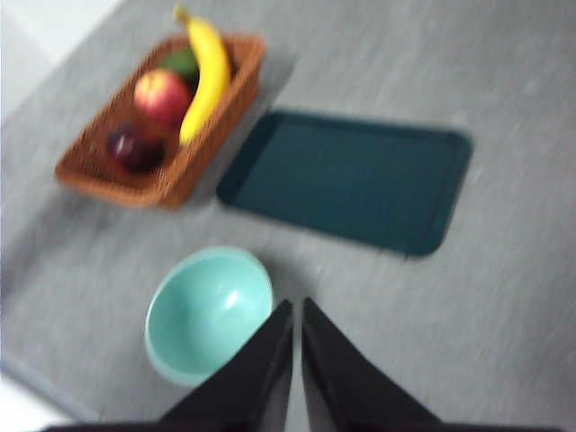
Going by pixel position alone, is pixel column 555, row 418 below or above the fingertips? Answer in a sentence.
In the photo, pixel column 555, row 418 is below the fingertips.
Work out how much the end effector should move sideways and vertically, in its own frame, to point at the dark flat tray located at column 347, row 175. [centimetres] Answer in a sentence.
It's 5.9 centimetres right and 5.2 centimetres down in the gripper's frame.
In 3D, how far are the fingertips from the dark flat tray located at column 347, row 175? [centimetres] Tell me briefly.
Something like 34.4 centimetres.
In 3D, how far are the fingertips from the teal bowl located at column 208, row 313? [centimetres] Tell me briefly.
Something like 30.7 centimetres.
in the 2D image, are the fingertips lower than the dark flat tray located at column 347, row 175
Yes.
